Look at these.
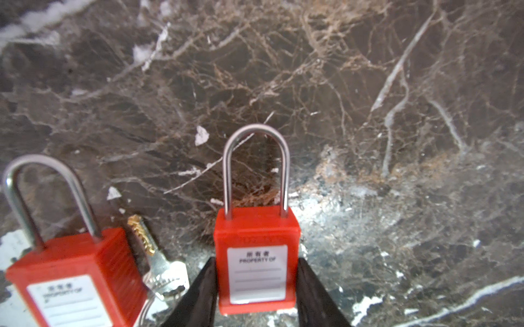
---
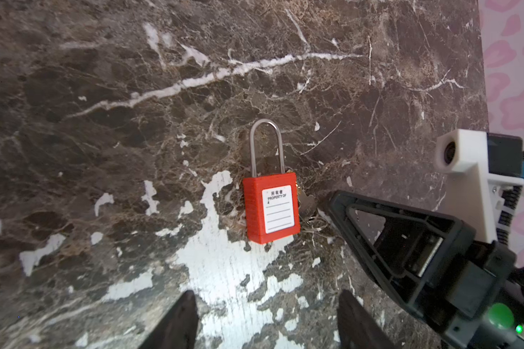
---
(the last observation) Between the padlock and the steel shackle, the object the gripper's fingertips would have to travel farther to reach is the steel shackle.
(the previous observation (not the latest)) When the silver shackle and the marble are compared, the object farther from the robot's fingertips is the marble.
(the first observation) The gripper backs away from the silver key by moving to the right.
